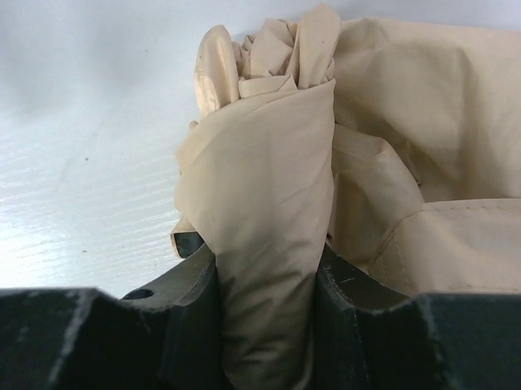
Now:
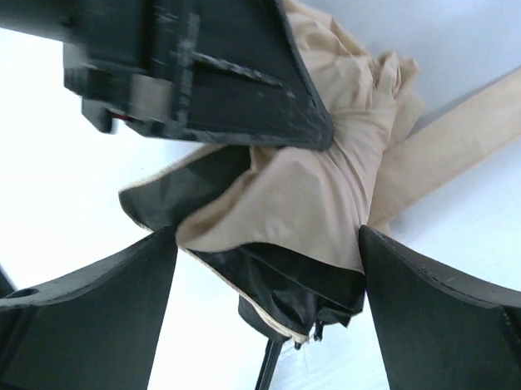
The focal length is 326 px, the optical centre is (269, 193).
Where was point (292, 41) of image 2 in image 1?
moved
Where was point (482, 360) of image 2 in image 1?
on the gripper
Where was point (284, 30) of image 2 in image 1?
moved
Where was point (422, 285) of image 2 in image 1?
on the gripper
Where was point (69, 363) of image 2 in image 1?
on the gripper
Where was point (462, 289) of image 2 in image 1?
on the gripper
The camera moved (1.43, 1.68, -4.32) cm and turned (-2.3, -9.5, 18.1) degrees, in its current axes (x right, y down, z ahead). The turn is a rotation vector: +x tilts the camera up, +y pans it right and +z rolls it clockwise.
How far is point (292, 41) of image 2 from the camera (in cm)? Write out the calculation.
Same point in image 1: it moved, so can't triangulate
Depth by eye ≈ 12.9 cm
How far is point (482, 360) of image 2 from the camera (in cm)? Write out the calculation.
Same point in image 1: it moves with the camera, so can't triangulate
Depth by eye ≈ 6.2 cm
